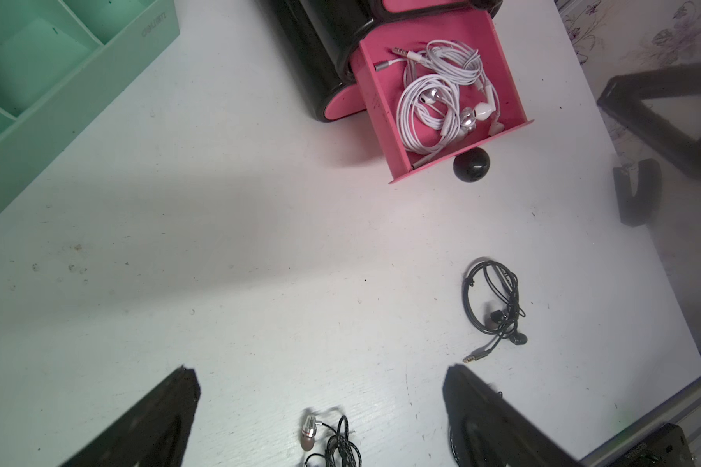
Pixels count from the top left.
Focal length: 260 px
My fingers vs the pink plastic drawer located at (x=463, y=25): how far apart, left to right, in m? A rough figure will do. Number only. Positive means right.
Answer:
0.15
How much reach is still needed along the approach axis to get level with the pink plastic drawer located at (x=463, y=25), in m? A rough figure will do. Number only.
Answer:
0.27
